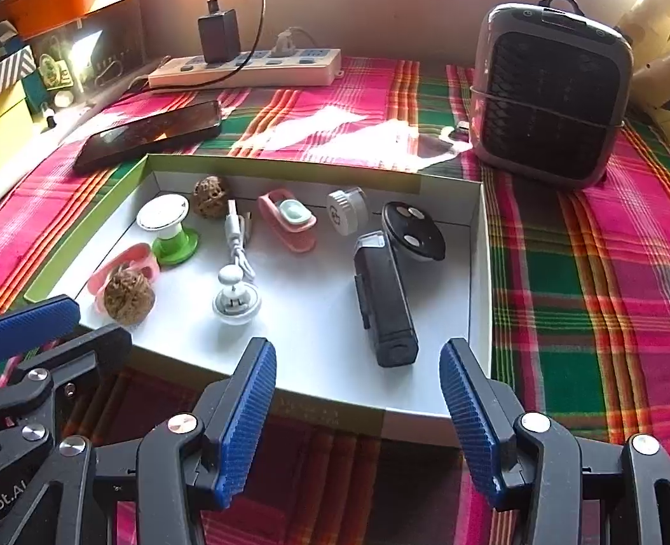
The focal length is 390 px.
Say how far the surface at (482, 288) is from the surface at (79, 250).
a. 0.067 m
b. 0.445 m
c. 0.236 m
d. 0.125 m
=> c
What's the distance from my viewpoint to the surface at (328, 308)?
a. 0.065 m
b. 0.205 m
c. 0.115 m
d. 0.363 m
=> b
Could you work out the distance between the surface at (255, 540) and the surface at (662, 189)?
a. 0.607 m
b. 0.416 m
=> b
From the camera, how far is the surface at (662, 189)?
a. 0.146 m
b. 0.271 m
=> b
